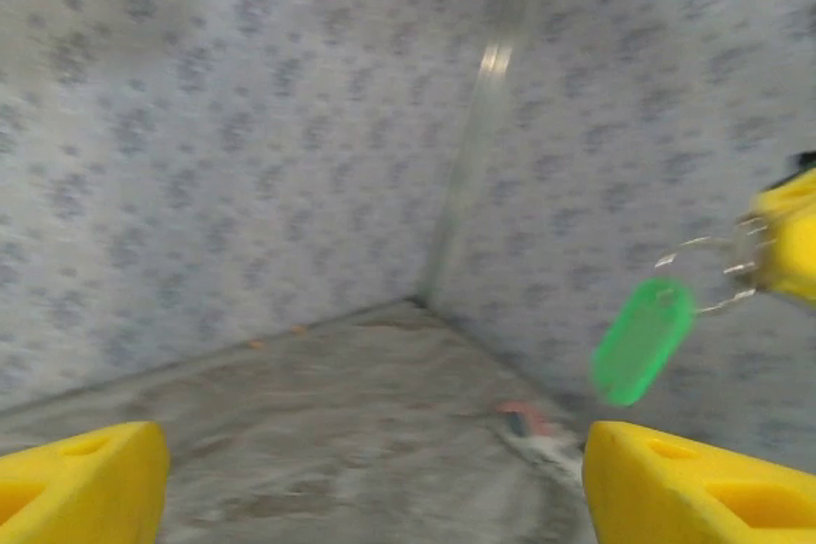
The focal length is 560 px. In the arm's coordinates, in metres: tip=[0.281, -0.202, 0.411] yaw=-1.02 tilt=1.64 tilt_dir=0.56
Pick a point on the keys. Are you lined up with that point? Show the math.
Keys: at (641, 339)
Where the gripper would land if lowered vertically: below the picture
Gap right in the picture ≈ 0.093 m
Gap up in the picture ≈ 0.086 m
Picture right, in the arm's axes = (cos(yaw), sin(yaw)) = (cos(-1.02), sin(-1.02)) = (0.523, -0.852)
Picture up, in the arm's axes = (-sin(yaw), cos(yaw)) = (0.852, 0.523)
Move = gap right × picture right + gap up × picture up = 0.093 × (0.523, -0.852) + 0.086 × (0.852, 0.523) = (0.122, -0.034) m
Goal = tip + move = (0.281, -0.202) + (0.122, -0.034) = (0.403, -0.236) m
Length of the move = √(0.122² + (-0.034)²) = 0.127 m
Lined up (within 0.02 m)? 0.127 ≥ 0.02, so no
